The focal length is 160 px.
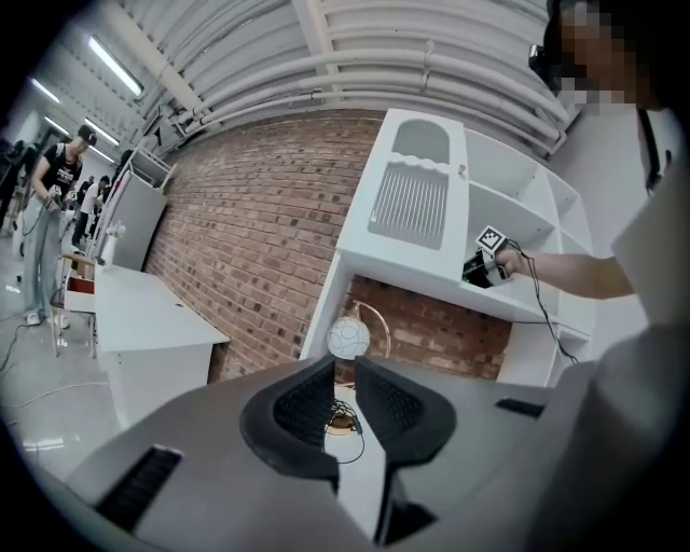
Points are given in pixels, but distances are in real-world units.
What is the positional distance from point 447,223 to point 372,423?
1.379 feet

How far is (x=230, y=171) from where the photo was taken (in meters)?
1.057

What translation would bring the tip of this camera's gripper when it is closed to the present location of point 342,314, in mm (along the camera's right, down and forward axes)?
(-13, 111, 568)

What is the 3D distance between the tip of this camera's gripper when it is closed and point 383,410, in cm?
4.4

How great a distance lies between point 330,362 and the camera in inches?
3.87

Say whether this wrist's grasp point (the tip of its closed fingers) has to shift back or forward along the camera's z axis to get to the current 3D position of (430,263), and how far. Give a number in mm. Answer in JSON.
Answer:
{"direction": "forward", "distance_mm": 230}

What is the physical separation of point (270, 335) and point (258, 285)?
263mm

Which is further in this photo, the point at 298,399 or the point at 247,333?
the point at 247,333

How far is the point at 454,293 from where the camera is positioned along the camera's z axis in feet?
1.350

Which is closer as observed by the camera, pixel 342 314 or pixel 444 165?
pixel 444 165

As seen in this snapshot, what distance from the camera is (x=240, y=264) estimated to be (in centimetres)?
82.8

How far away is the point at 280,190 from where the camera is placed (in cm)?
88.0

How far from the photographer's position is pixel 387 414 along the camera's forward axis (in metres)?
0.073

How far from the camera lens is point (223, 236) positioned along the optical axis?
0.905 meters

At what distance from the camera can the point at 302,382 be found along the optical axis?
0.071m

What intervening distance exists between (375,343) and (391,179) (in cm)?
59.2

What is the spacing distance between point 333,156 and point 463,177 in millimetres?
780

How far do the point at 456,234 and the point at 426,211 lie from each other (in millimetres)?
94

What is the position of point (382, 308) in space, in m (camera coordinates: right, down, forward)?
(0.159, 0.138, 0.654)

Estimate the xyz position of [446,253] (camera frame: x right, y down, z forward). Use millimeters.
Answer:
(238, -50, 336)

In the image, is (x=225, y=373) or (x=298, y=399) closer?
(x=298, y=399)

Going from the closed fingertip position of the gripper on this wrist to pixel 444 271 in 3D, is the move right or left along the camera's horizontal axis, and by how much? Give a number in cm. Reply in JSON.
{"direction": "right", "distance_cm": 21.8}

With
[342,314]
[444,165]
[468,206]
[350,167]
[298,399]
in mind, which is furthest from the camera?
[350,167]

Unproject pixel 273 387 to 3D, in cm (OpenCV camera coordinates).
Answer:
(-3.2, 5.1, 6.2)

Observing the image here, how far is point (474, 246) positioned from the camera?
56.4 centimetres

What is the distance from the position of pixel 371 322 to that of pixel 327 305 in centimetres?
30.9

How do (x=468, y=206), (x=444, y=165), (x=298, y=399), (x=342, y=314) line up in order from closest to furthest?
(x=298, y=399), (x=468, y=206), (x=444, y=165), (x=342, y=314)
